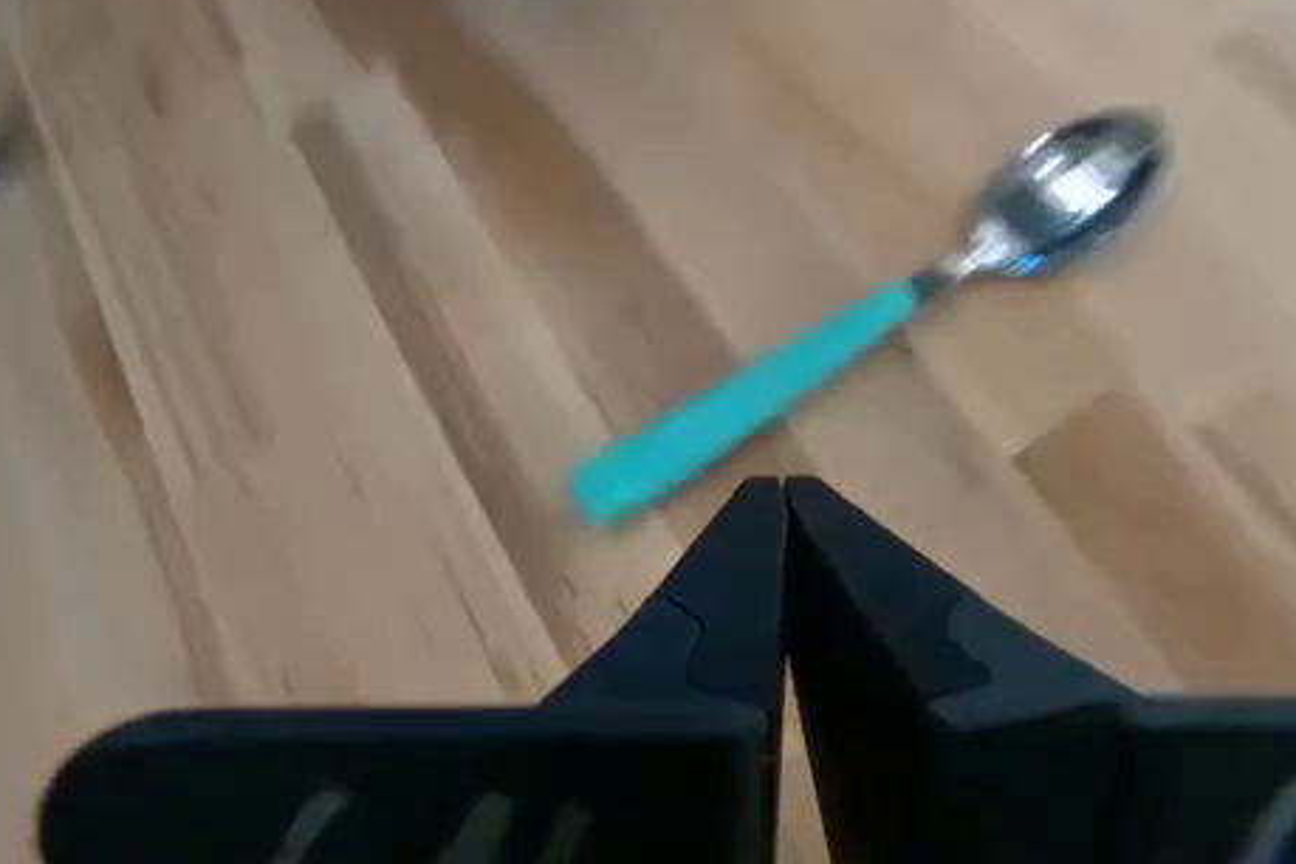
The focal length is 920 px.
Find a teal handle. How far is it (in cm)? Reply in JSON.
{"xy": [645, 464], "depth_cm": 25.8}
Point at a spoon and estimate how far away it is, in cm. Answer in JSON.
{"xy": [1060, 199], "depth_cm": 27.0}
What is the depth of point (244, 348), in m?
0.310
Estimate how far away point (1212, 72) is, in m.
0.284
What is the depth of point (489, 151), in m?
0.322
